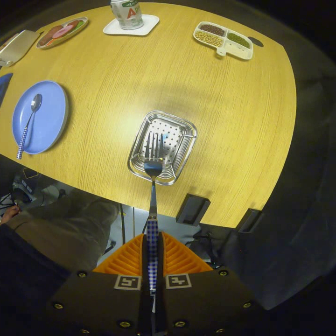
Prompt: Let me know the depth of the spoon at 29,123. Use a full sentence.
Response: In camera coordinates, the spoon at 29,123 has a depth of 26.4 cm.

Prompt: Let me know the depth of the blue plate at 49,117. Use a full sentence.
Response: In camera coordinates, the blue plate at 49,117 has a depth of 27.0 cm.

Prompt: Let me know the depth of point 229,245. Use a full sentence.
Response: In camera coordinates, point 229,245 has a depth of 110.5 cm.

Prompt: Let me know the depth of the wooden table at 178,89. Use a full sentence.
Response: In camera coordinates, the wooden table at 178,89 has a depth of 28.2 cm.

Prompt: Let me know the depth of point 79,117. Use a full sentence.
Response: In camera coordinates, point 79,117 has a depth of 28.7 cm.

Prompt: Let me know the depth of point 218,158. Use a full sentence.
Response: In camera coordinates, point 218,158 has a depth of 32.4 cm.

